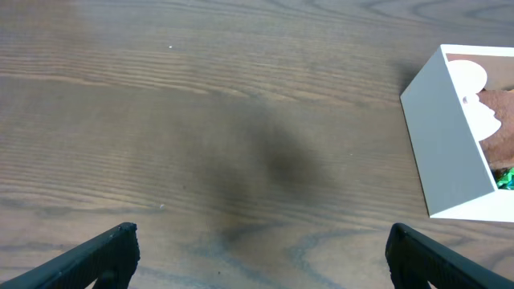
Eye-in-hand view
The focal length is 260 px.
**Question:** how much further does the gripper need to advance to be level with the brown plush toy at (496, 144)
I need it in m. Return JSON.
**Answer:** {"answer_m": 0.189}

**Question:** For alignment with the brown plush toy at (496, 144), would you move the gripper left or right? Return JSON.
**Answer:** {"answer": "right"}

